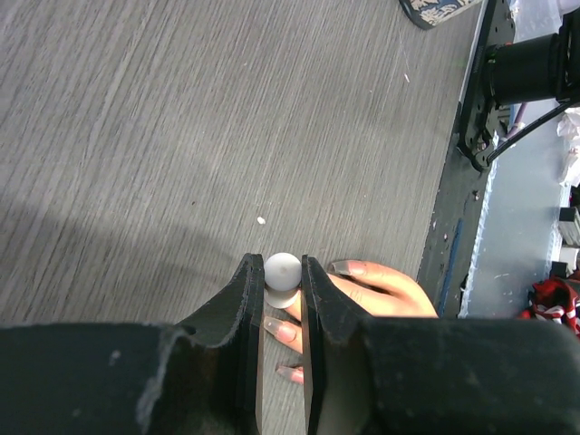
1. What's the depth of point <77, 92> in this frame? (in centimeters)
13.3 cm.
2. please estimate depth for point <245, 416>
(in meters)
I'd say 0.072 m.
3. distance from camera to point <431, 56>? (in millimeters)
Roughly 319 mm from the viewpoint.
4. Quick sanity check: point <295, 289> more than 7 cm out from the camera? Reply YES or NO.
YES
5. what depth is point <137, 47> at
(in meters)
It's 0.147 m away.
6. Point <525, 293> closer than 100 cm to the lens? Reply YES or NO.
YES
